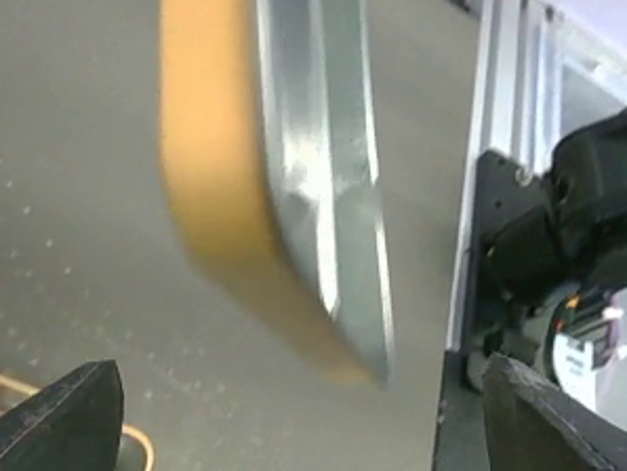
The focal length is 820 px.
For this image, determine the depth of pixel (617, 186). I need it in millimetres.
461 millimetres
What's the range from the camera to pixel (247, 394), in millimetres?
439 millimetres
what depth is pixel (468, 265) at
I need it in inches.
22.3 inches
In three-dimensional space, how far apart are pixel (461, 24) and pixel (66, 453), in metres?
0.632 metres
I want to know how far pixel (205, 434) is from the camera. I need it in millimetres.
416 millimetres
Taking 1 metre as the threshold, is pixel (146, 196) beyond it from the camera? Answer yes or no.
no
